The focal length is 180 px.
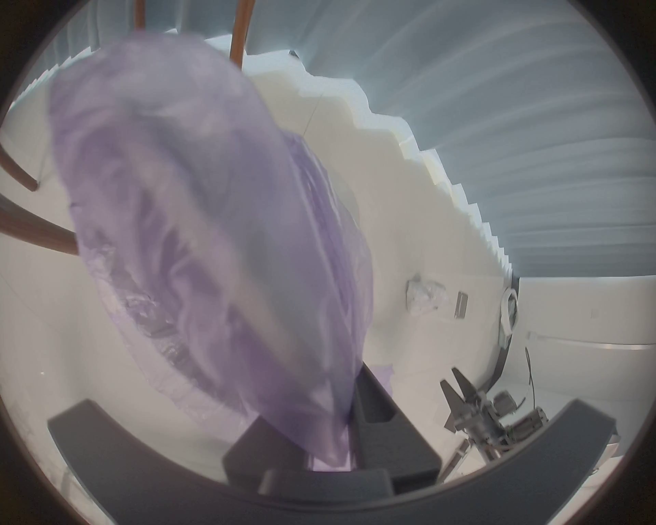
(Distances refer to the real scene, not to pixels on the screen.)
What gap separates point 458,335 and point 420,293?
481 mm

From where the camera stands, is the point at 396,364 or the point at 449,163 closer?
the point at 396,364

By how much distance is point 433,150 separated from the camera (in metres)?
0.563

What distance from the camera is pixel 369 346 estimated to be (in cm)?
42.1

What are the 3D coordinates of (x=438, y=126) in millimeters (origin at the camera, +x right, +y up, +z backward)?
(342, 421, -406)

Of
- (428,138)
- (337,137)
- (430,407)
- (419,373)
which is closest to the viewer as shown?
(337,137)

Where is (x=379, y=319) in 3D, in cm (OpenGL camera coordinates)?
(13.2, -14.5, -43.5)

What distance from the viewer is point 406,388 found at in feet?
1.645

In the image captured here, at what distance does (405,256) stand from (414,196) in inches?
8.17

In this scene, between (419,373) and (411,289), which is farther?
(419,373)

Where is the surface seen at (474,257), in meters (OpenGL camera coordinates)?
(0.743, 0.027, -0.746)

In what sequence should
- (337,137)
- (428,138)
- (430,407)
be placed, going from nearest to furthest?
(337,137)
(428,138)
(430,407)

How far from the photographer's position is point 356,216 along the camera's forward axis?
0.404 metres

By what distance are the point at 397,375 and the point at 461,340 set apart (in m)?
0.485

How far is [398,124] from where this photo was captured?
0.488 m

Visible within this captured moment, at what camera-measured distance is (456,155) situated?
50.3cm

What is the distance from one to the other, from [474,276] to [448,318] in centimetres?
32.5

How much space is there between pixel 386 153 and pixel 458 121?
24.6 cm

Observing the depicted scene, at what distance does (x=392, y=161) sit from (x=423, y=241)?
26.6 centimetres

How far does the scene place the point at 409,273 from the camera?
1.603 ft

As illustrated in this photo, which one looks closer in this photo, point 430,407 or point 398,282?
point 398,282

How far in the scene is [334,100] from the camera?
386mm

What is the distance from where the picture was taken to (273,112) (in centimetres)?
31.1
